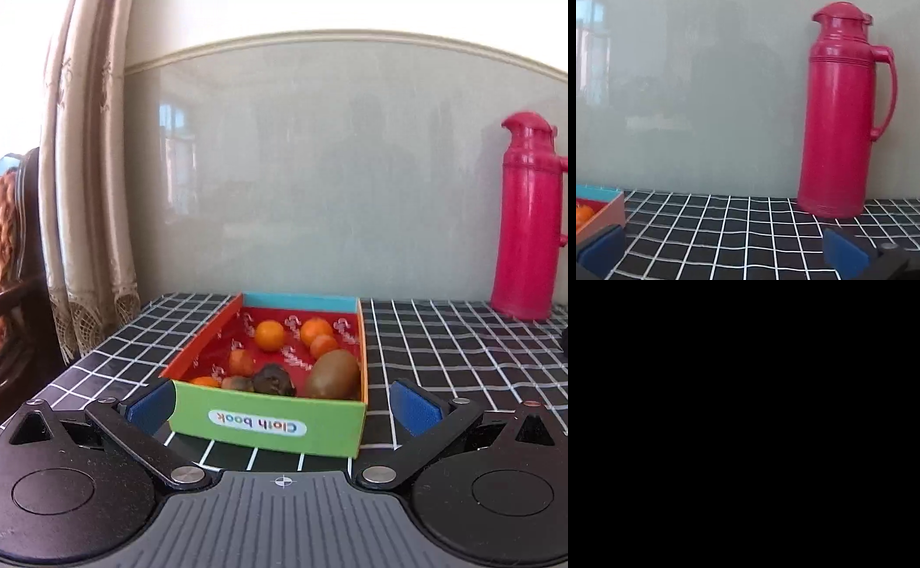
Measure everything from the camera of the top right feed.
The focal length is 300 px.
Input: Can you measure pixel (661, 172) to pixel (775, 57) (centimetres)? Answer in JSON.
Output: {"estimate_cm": 34.2}
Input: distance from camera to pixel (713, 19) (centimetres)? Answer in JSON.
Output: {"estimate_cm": 59.5}
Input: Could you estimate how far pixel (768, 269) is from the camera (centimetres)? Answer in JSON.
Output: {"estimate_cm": 35.5}
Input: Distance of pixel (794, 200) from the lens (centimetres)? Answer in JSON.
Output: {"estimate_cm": 60.2}
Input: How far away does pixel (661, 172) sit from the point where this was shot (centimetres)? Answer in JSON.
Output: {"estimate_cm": 63.9}
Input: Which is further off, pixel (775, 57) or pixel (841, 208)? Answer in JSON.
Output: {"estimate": "pixel (775, 57)"}
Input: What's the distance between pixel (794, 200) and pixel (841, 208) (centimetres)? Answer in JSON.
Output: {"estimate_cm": 11.1}
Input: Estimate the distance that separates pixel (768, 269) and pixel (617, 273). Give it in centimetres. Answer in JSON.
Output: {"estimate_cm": 18.5}
